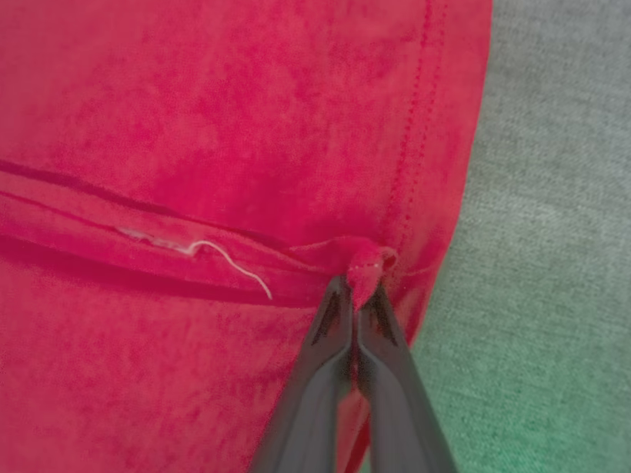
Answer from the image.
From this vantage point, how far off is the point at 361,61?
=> About 0.098 m
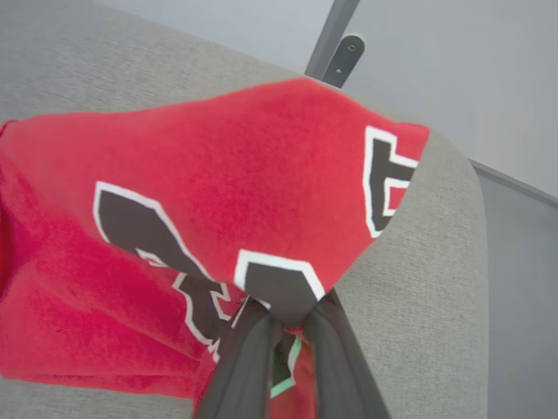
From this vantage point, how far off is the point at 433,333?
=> About 0.251 m
